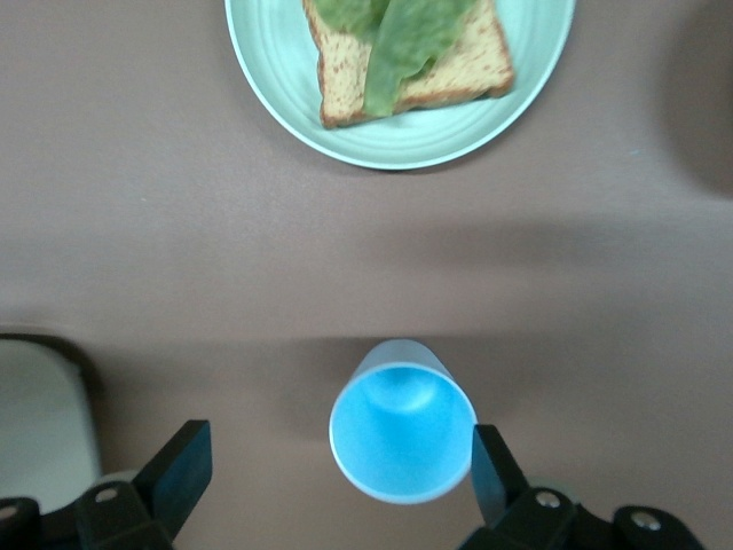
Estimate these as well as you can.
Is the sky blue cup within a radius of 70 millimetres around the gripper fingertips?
no
